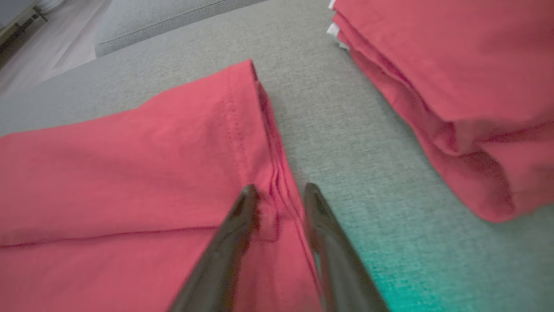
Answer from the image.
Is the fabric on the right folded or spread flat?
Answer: folded
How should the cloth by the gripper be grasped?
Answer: gently pinch its edge
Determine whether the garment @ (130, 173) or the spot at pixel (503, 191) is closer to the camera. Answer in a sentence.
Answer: The spot at pixel (503, 191) is the nearer one.
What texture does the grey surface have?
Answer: It has a fine woven fabric texture.
